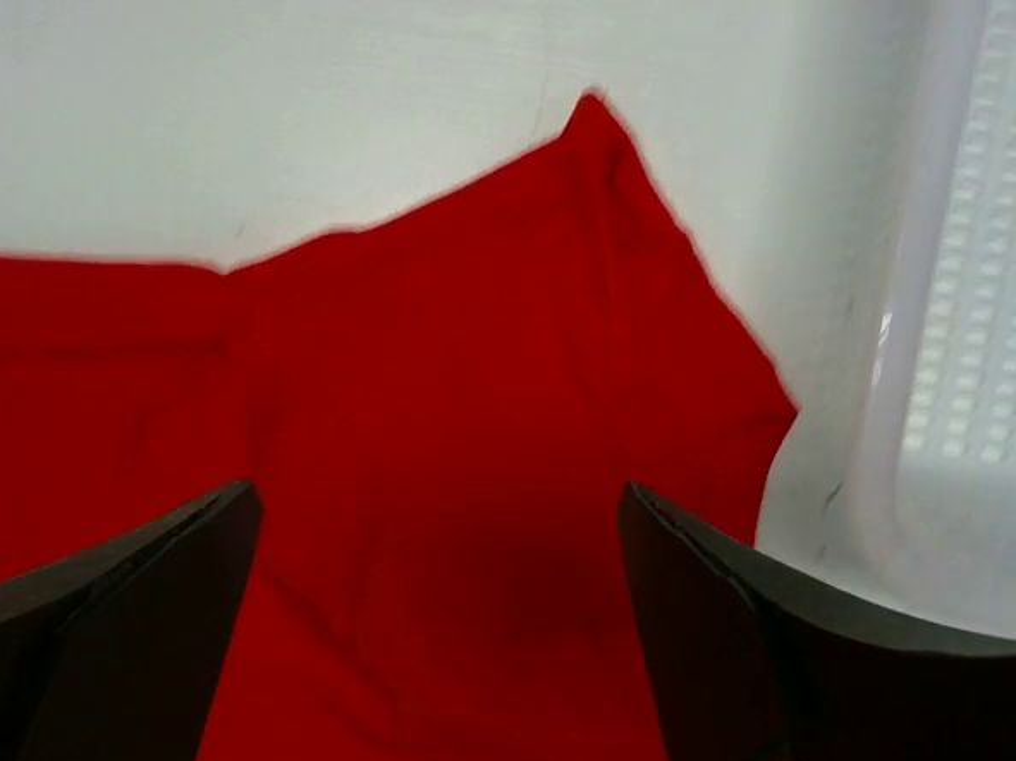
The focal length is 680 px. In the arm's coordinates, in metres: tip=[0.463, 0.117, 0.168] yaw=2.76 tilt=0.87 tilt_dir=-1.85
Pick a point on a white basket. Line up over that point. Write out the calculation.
White basket: at (946, 344)
Where the gripper would land: (491, 453)
Offset right in the picture ≈ 0.190 m
Offset up in the picture ≈ 0.048 m
Picture right, in the arm's axes = (cos(yaw), sin(yaw)) = (cos(2.76), sin(2.76)) = (-0.928, 0.372)
Picture up, in the arm's axes = (-sin(yaw), cos(yaw)) = (-0.372, -0.928)
Move = offset right × picture right + offset up × picture up = 0.190 × (-0.928, 0.372) + 0.048 × (-0.372, -0.928) = (-0.194, 0.026) m
Target = tip + move = (0.463, 0.117) + (-0.194, 0.026) = (0.269, 0.143) m
Length of the move = √((-0.194)² + 0.026²) = 0.196 m
Lined up before moving (within 0.02 m)? 0.196 ≥ 0.02, so no
